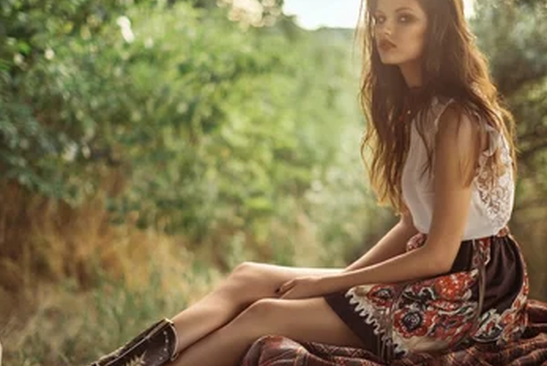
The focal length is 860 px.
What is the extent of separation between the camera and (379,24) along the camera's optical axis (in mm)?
2901

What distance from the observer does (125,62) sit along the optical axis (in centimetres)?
565

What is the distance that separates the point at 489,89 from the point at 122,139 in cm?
341

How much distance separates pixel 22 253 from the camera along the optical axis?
215 inches

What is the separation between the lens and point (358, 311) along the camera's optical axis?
8.57ft

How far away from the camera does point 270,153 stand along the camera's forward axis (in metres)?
6.89

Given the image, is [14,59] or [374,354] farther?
[14,59]

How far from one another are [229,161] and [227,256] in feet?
2.42

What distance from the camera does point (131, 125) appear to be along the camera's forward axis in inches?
231

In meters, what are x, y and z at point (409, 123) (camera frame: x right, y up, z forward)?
(0.45, 0.20, 2.84)

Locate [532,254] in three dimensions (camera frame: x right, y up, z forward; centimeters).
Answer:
(150, -42, 491)

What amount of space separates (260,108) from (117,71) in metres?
1.49

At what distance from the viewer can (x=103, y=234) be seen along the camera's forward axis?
5.91m

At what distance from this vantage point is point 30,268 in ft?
17.9

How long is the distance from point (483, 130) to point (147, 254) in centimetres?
360

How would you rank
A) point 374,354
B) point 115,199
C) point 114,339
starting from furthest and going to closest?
1. point 115,199
2. point 114,339
3. point 374,354

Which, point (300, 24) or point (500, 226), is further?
point (300, 24)

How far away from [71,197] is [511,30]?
2849 mm

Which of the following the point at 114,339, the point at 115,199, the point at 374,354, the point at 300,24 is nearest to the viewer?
the point at 374,354

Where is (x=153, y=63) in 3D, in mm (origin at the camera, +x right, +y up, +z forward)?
(-826, 823, 5986)

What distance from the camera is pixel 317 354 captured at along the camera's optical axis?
8.38 ft

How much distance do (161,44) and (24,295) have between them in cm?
197

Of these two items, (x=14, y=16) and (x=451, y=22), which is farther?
(x=14, y=16)
